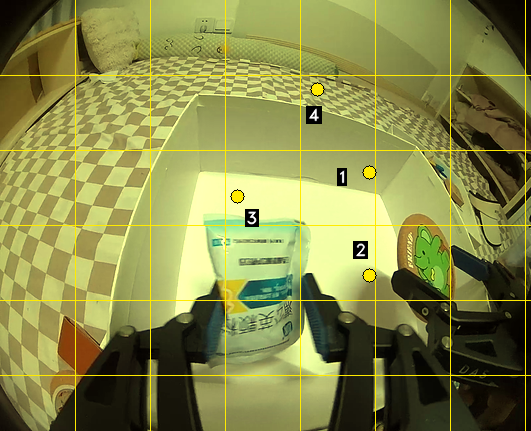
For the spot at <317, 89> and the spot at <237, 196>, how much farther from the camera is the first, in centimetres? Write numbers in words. thirty centimetres
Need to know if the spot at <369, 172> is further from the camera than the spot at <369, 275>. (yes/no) yes
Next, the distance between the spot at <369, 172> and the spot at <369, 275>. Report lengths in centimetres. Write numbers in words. fifteen centimetres
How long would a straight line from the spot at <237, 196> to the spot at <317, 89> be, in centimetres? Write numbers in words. fifty-seven centimetres
